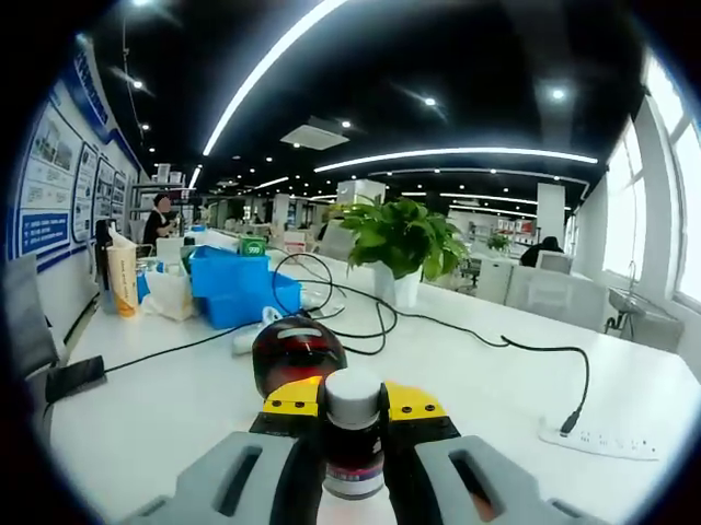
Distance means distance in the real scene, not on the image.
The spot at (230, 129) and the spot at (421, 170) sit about 4.04 metres from each other.
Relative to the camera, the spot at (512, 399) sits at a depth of 0.26 metres.
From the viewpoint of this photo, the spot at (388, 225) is 0.58 metres away.
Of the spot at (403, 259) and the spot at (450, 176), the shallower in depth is the spot at (403, 259).
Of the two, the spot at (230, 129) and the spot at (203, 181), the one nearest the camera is the spot at (230, 129).
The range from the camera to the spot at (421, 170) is 4.55 metres.
